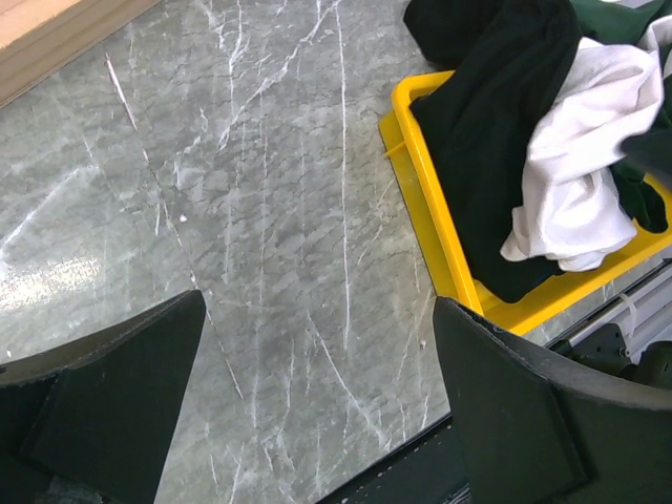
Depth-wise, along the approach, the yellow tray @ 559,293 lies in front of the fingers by 150 millimeters.
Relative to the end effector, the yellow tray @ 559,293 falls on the right.
